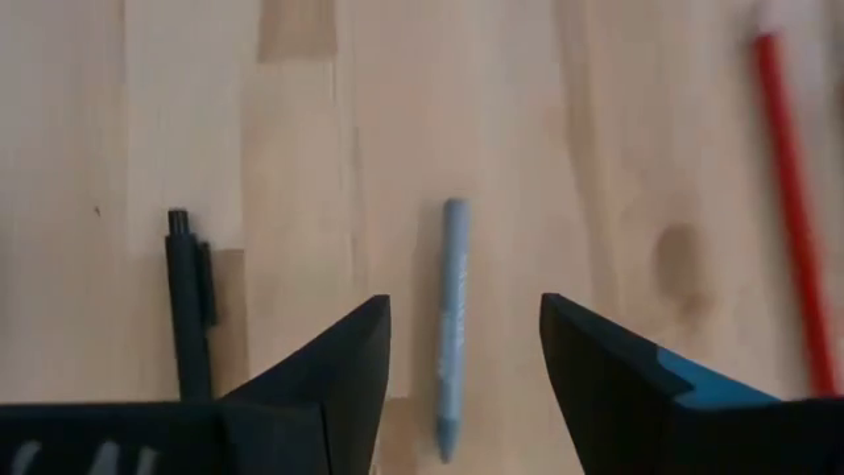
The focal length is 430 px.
### Which side of centre would the black pen located at (x=187, y=310) appear on in a copy of this photo wrongly mirrored left-to-right twice, right or left?
left

### If I poke the right side of the grey crayon located at (x=454, y=323), as seen in the image, does it move closer to the black pen located at (x=187, y=310)?
yes

### Is the red pencil located at (x=794, y=198) inside a full-height crop that spans from the image's right edge to the gripper?
yes

### Suppose the red pencil located at (x=794, y=198) and the grey crayon located at (x=454, y=323) trade spots. Would the red pencil located at (x=794, y=198) then be the one farther left in the image?
yes

